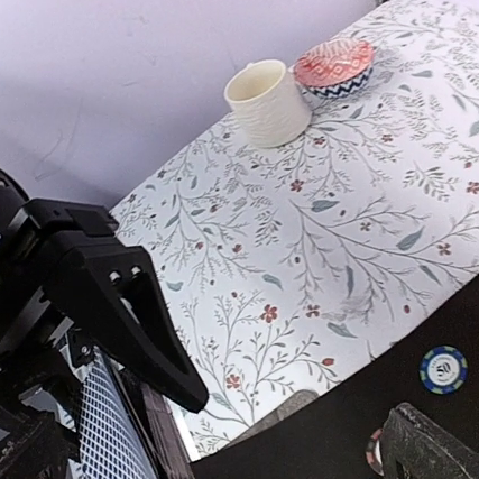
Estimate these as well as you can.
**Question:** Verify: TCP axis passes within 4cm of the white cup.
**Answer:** No

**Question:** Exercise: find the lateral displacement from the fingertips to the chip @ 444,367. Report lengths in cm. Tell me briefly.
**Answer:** Something like 18.2cm to the right.

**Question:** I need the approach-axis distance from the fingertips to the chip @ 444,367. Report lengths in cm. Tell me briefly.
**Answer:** Around 12.9cm to go.

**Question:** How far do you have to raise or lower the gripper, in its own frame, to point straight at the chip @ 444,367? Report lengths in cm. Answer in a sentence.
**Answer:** The gripper should go 11.7cm down.

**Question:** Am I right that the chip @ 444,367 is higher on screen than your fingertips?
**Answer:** Yes.

